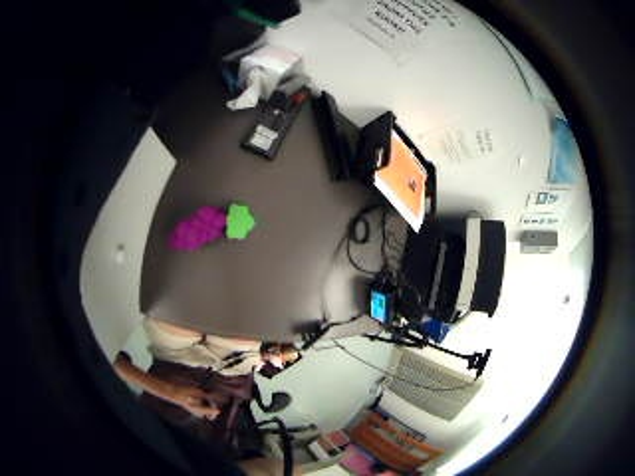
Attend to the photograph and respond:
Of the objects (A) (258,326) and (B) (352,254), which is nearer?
(A) (258,326)

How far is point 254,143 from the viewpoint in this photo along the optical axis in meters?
0.29

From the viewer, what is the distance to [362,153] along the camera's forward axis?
43.5cm

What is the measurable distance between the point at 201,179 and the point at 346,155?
1.274ft

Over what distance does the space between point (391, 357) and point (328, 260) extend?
2580mm

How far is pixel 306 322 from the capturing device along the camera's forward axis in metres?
0.37

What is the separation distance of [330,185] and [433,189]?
448 mm

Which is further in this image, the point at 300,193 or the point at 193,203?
the point at 300,193

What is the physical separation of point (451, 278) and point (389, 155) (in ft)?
2.98

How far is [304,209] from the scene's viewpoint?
374 mm

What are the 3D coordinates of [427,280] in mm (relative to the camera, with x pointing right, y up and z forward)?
(677, -332, 807)

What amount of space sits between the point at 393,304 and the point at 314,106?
67.9cm

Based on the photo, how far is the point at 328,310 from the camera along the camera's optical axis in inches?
16.10

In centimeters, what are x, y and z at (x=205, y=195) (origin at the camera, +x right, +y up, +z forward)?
(-24.4, 7.1, 25.6)

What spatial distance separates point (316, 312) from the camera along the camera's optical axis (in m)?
0.39

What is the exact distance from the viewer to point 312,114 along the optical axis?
386mm

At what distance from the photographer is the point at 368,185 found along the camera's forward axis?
1.600ft

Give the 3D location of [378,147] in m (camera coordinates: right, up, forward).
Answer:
(0.158, 0.233, 0.378)

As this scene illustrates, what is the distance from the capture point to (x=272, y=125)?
313 mm

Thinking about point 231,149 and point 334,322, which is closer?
point 231,149

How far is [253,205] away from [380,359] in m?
2.55
